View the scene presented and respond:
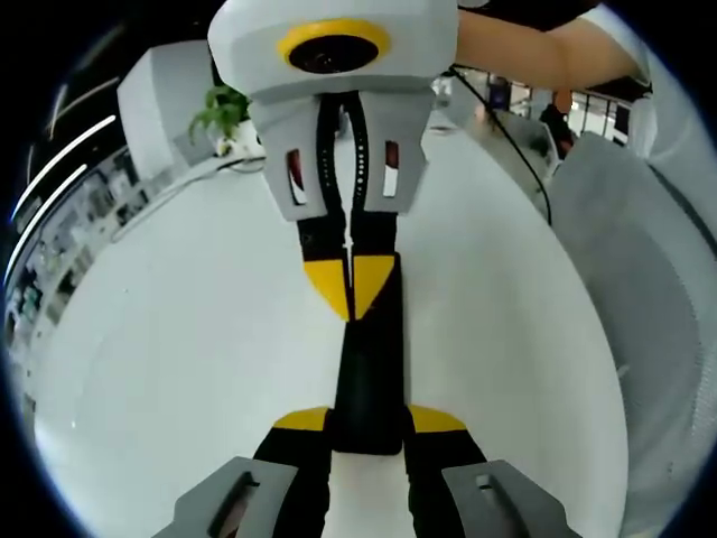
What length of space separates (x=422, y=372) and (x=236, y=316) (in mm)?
158

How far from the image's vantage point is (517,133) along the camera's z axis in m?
1.81

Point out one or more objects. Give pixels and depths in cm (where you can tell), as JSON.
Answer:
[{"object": "black cable", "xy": [515, 146]}, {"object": "potted plant", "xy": [224, 107]}, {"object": "white table", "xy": [168, 335], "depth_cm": 17.1}, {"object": "black remote control", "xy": [370, 358], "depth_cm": 14.1}]

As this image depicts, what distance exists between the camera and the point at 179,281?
0.22 metres

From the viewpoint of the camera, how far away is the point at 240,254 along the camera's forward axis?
9.56 inches

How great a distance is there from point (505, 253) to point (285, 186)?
208 mm

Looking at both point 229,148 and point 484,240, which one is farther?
point 229,148

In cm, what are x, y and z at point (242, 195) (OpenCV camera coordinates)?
(-24.0, -17.4, 37.2)

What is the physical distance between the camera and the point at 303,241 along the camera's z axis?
0.12 m

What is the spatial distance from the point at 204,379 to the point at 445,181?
15.36 inches

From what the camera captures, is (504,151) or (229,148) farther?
(504,151)

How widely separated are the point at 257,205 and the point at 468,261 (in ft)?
1.03

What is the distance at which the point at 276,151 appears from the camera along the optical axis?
0.297 feet

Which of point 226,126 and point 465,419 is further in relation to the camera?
point 226,126

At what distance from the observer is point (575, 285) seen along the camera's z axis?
176 millimetres

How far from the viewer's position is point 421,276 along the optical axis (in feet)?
0.65

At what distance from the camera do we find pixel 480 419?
0.12m

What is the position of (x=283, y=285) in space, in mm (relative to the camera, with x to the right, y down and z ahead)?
(-78, -3, 203)
